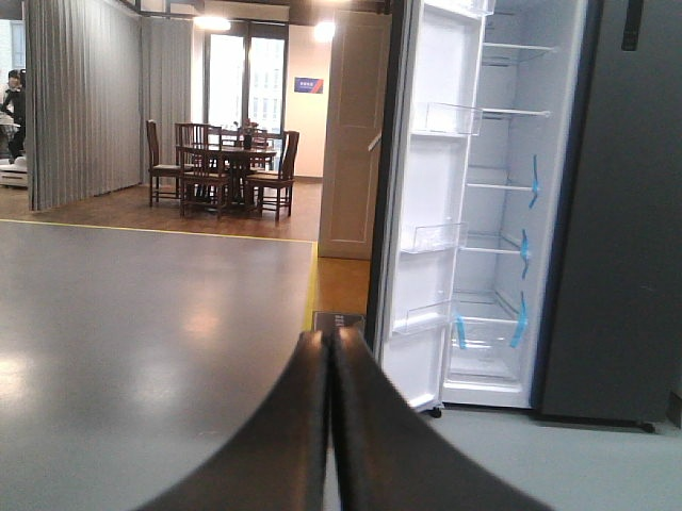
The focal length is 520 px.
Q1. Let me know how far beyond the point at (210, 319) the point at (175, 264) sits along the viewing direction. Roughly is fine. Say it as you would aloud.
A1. three feet

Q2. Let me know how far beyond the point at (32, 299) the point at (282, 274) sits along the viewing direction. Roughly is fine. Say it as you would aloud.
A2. three feet

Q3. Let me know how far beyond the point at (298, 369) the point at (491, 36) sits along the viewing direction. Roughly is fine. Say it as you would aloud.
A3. seven feet

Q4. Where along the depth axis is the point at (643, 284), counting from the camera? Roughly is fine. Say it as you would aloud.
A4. six feet

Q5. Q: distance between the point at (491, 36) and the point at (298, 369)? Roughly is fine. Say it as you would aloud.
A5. eight feet

